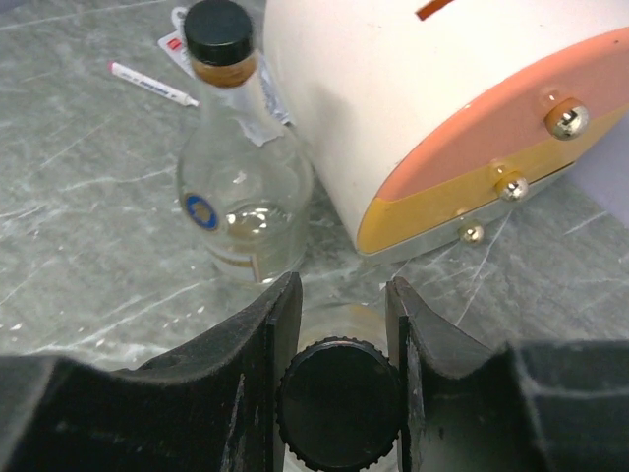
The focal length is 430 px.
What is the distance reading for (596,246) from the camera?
0.425 metres

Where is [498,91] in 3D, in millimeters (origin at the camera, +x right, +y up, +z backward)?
(85, 67, -188)

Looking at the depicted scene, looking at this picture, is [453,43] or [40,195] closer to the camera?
[453,43]

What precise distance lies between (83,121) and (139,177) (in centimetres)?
8.8

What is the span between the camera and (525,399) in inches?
1.32

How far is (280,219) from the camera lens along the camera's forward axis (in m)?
0.285

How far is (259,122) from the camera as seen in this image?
229 millimetres

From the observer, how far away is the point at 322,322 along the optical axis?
368mm

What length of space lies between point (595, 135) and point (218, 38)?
0.915 feet

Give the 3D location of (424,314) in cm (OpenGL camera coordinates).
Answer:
(2.7, -1.9, -10.2)

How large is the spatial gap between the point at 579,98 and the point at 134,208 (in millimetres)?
376

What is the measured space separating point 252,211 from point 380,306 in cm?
18.0

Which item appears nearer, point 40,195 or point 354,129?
point 354,129

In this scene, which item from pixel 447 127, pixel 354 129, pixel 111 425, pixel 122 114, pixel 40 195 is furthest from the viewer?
pixel 122 114

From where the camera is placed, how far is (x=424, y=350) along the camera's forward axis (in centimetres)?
7.7

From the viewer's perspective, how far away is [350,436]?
0.316 feet

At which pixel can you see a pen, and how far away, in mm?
(149, 84), 469 mm

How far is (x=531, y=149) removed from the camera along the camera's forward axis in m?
0.260
